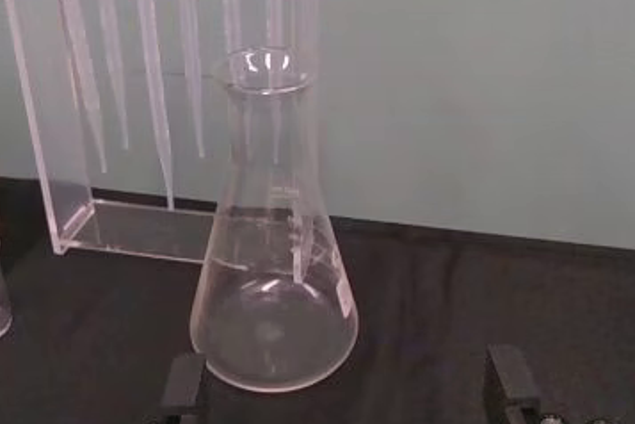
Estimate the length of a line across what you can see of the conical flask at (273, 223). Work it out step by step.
True span ≈ 16.1 cm
Opposite edges: (273, 48), (273, 391)
Apparent span = 391 − 48 = 343 px
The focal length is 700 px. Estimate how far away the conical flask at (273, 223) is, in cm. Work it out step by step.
Depth = focal length × true span ÷ apparent span = 700 × 16.1 ÷ 343 = 32.9 cm
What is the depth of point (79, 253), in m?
0.423
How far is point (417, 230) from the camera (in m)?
0.444
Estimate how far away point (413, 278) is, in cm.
40.5
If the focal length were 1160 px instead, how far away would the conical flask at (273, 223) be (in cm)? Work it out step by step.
Depth = focal length × true span ÷ apparent span = 1160 × 16.1 ÷ 343 = 54.4 cm
